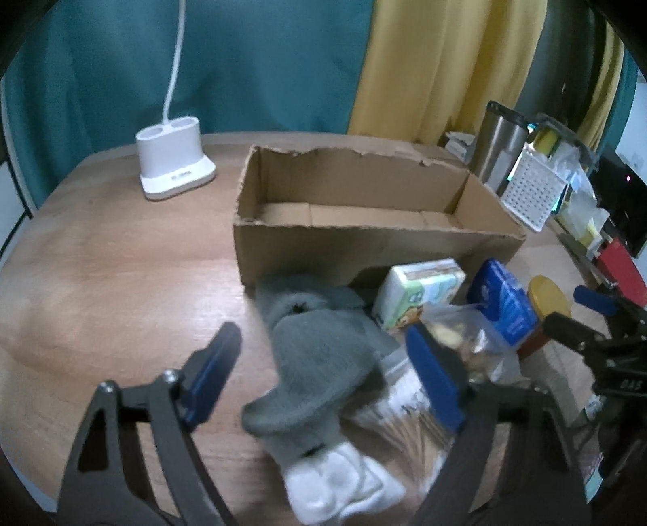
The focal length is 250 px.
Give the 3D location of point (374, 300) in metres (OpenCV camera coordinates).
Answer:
(0.040, 0.029, 0.185)

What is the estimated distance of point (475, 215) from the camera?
250 millimetres

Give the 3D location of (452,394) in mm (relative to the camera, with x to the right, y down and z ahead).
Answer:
(41, 41, 62)

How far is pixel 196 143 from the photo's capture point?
0.907 feet

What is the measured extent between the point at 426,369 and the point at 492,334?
0.099m

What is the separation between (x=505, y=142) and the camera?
288 mm

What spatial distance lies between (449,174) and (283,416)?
0.950ft

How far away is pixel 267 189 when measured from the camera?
244 mm

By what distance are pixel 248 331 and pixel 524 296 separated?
208mm

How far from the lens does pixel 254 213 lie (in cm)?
21.8

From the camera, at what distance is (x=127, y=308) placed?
0.153 m

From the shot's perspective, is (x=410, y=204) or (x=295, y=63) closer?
(x=410, y=204)

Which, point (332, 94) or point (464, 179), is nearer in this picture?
point (464, 179)

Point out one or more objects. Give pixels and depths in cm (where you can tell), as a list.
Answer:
- blue packet (505, 307): 14.9 cm
- wooden table (101, 283)
- open cardboard box (364, 239): 15.2 cm
- small green-and-white carton (420, 291): 14.8 cm
- clear snack bag (457, 336)
- grey sock (319, 359): 11.2 cm

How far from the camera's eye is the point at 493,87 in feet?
1.221

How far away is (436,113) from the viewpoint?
1.470ft
